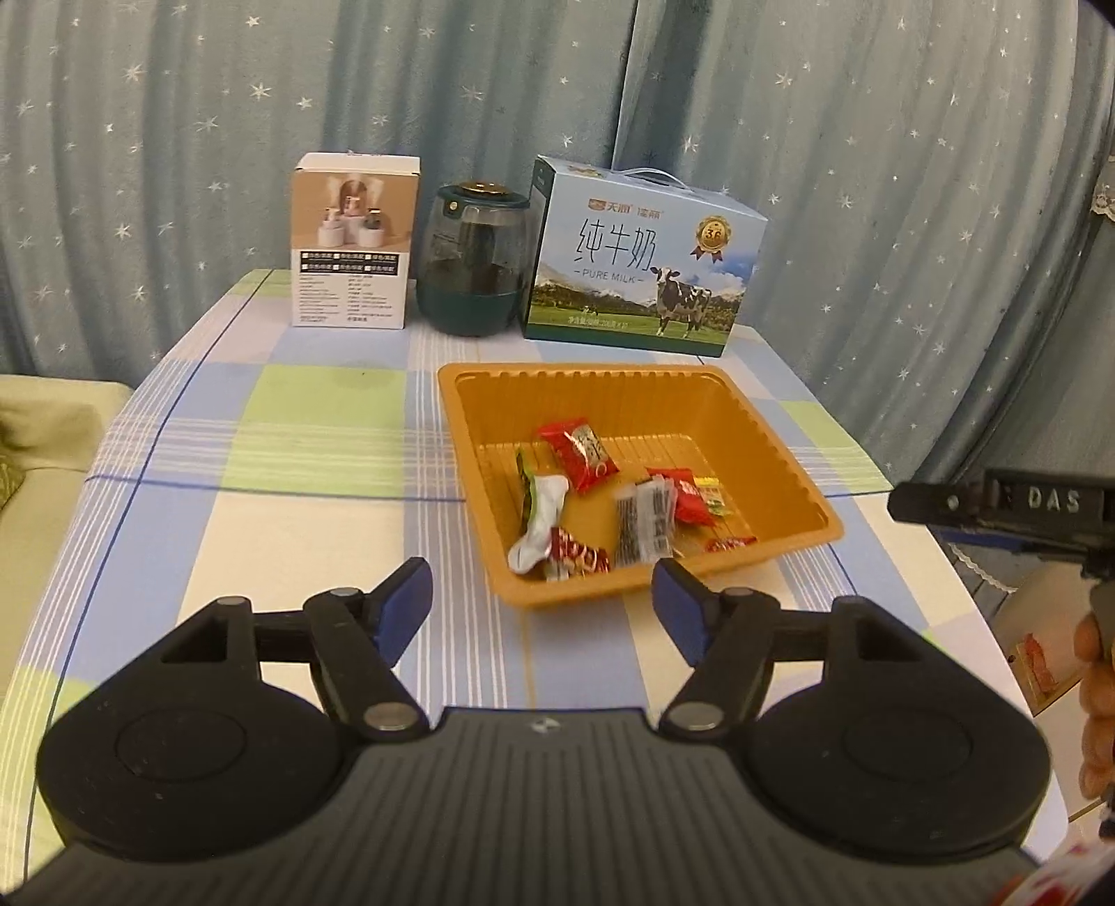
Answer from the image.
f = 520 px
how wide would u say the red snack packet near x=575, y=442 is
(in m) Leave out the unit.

0.04

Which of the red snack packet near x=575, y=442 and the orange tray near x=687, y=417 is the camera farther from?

orange tray

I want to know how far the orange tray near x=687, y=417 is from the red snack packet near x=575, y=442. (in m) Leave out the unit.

0.14

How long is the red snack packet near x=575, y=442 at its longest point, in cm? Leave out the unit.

6

